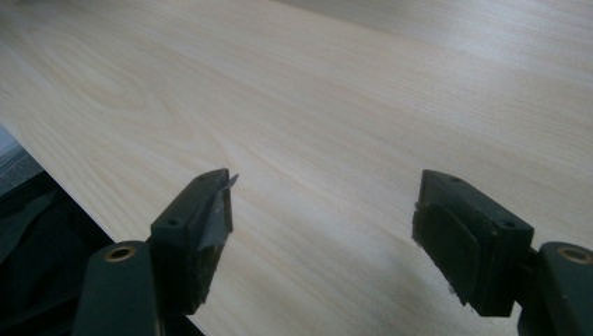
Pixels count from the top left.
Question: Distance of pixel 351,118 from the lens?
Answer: Around 162 millimetres.

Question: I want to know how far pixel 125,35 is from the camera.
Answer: Around 233 millimetres.

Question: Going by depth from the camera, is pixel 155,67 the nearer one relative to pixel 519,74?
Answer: No.

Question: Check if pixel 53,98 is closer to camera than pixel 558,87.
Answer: No.

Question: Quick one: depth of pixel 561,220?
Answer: Around 121 millimetres.

